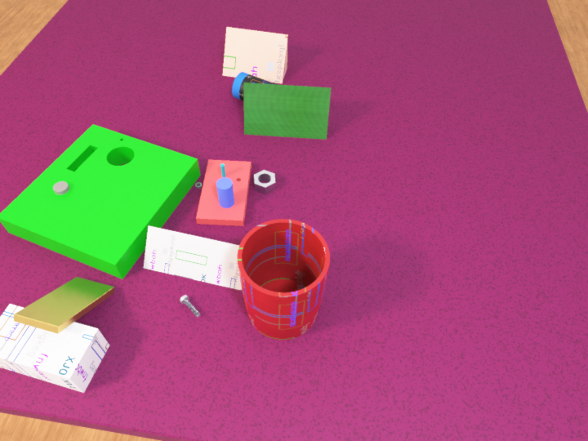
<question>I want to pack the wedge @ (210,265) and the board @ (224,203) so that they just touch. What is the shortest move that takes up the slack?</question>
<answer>50 mm</answer>
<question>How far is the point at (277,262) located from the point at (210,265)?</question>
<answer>92 mm</answer>
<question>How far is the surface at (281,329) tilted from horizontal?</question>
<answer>86°</answer>
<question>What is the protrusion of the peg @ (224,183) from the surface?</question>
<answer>42 mm</answer>
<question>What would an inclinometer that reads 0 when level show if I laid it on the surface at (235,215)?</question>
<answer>0°</answer>
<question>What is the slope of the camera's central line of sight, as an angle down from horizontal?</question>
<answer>52°</answer>
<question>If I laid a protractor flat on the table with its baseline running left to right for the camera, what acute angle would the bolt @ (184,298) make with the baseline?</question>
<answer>47°</answer>
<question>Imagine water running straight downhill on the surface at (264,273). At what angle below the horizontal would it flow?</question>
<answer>86°</answer>
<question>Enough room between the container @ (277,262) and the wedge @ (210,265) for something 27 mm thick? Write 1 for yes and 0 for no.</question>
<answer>0</answer>
